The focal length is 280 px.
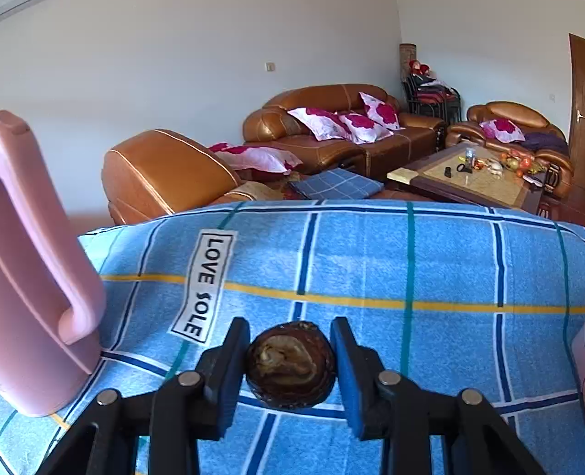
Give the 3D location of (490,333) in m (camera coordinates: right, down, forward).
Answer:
(0.148, 0.069, 0.161)

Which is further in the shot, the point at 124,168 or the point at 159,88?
the point at 159,88

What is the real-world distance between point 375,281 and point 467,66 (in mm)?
4278

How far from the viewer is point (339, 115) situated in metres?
2.261

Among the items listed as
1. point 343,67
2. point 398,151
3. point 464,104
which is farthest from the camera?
point 464,104

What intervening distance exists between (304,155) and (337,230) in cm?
163.6

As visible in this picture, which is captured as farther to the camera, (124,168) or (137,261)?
(124,168)

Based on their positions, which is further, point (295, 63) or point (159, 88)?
point (295, 63)

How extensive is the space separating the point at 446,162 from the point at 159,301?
1688 mm

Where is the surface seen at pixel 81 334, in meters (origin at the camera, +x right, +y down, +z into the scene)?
(-0.150, 0.066, 0.148)

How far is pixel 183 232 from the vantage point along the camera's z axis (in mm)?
245

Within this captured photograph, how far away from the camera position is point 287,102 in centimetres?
223.2

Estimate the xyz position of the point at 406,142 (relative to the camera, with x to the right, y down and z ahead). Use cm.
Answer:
(101.4, -85.4, 225.3)

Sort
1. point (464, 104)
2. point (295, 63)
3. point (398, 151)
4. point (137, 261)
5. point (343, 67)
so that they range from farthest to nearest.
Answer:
point (464, 104) > point (343, 67) > point (295, 63) > point (398, 151) > point (137, 261)

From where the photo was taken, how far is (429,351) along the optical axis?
0.538 feet

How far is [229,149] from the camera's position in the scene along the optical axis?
4.505 feet

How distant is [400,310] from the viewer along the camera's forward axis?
182 millimetres

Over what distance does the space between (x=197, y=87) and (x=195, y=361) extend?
7.339ft

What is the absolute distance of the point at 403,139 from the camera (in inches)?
89.74

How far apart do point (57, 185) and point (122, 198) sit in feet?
2.987

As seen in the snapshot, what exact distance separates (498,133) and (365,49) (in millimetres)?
1882

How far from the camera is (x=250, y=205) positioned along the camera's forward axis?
26.2 centimetres

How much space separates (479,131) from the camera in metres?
2.438
